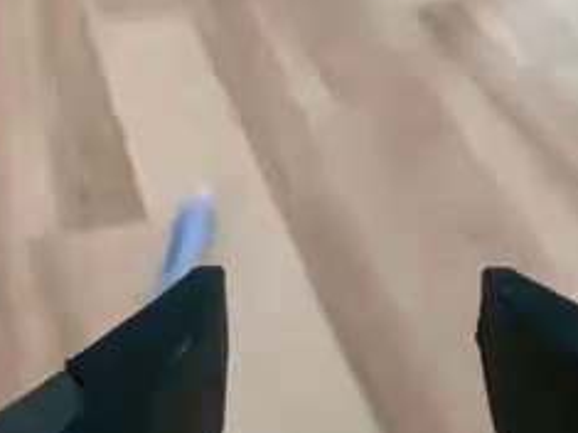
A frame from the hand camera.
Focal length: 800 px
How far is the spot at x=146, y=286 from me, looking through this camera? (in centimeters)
26.9 centimeters
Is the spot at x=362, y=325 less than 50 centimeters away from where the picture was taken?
Yep
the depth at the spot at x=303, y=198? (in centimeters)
30.8 centimeters
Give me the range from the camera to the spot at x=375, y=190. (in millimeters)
316 millimeters
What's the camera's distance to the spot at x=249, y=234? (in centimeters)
29.1 centimeters
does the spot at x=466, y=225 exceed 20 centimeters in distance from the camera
Yep
